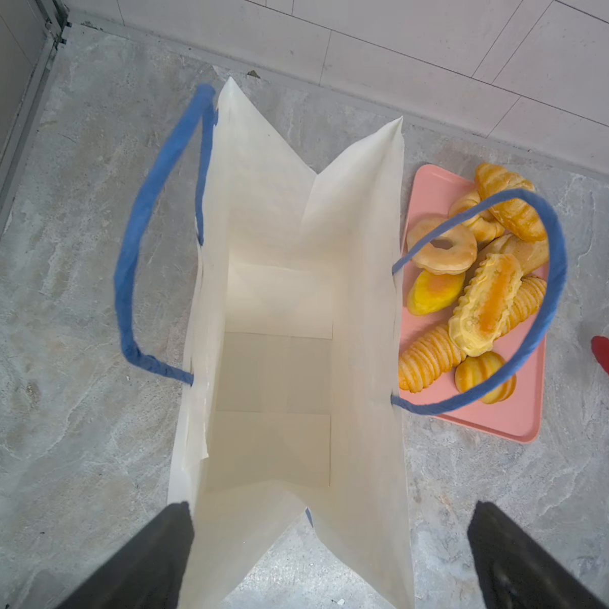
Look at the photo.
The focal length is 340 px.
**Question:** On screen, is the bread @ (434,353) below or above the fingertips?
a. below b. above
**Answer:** b

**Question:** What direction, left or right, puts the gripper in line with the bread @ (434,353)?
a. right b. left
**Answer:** a

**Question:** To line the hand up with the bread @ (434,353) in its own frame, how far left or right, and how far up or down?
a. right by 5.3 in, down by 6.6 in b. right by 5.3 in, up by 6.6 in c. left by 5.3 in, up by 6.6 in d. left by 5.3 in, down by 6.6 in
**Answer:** a

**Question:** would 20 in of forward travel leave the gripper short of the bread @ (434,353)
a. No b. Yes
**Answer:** a

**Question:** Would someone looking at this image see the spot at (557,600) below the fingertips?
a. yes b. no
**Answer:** a

